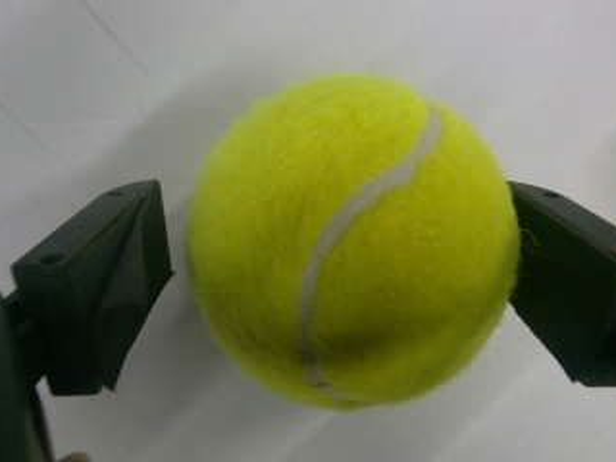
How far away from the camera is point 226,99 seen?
0.11 metres

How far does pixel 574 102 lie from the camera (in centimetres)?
13.4

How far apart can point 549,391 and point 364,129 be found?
0.478ft

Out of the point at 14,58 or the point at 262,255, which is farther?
the point at 14,58

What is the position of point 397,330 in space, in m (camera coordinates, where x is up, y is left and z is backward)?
(-0.015, -0.014, -0.064)

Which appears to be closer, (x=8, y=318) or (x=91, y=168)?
(x=8, y=318)

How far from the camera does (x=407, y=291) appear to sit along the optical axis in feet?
0.21

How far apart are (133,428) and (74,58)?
10.2cm

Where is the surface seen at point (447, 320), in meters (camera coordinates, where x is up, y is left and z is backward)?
(-0.014, -0.022, -0.066)

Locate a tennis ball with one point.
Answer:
(355,239)

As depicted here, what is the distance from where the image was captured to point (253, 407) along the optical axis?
5.11 inches

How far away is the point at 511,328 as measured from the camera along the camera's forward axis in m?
0.15

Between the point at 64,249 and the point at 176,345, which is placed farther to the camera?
the point at 176,345

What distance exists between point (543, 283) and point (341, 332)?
0.149ft

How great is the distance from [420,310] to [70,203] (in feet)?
0.30

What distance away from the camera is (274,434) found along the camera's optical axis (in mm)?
134

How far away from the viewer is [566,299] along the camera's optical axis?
0.250 feet

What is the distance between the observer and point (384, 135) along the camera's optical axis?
0.215ft
